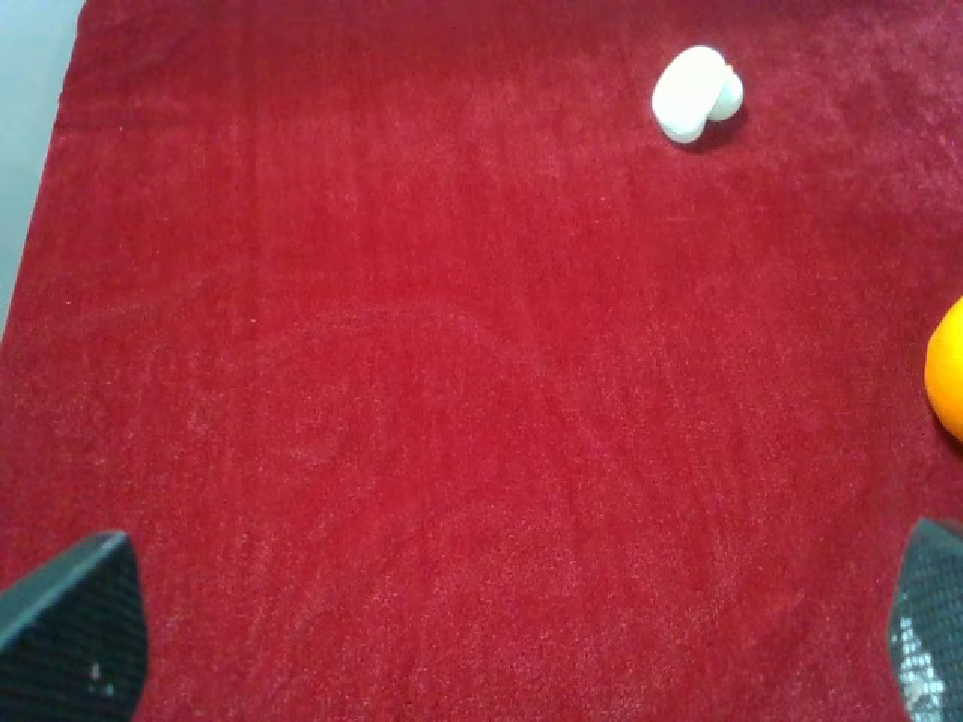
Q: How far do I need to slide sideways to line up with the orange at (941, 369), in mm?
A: Right 188mm
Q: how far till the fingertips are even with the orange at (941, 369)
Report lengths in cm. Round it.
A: 25cm
